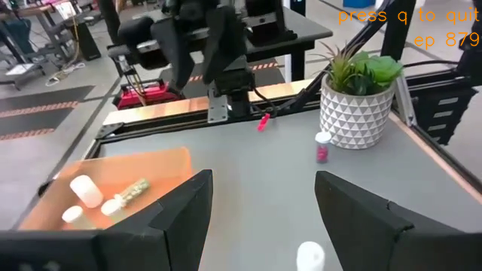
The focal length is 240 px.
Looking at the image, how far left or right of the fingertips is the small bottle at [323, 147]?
13.9 cm to the right
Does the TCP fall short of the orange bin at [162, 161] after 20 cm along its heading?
yes
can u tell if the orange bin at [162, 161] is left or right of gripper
left
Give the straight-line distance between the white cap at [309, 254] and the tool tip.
22.5 cm
